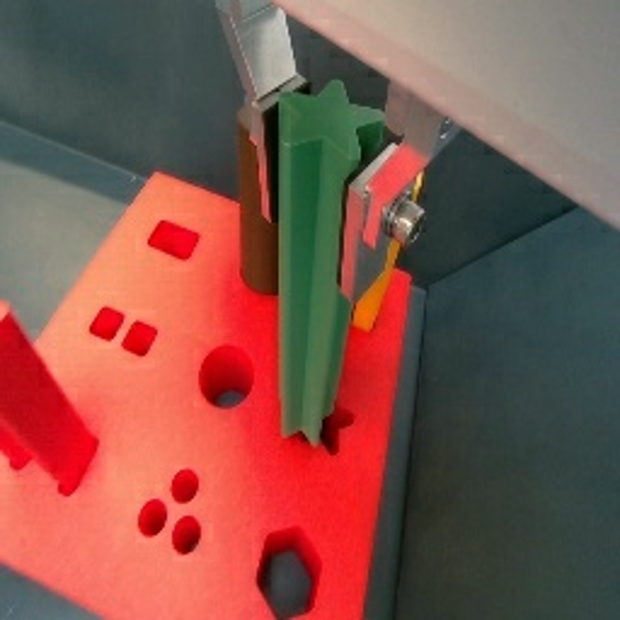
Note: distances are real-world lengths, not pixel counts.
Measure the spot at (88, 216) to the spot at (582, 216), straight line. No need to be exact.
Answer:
42 cm
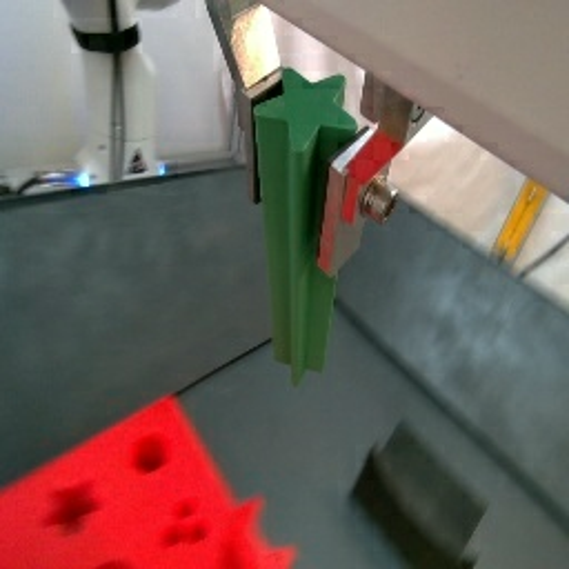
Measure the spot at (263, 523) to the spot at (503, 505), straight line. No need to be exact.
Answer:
33 cm
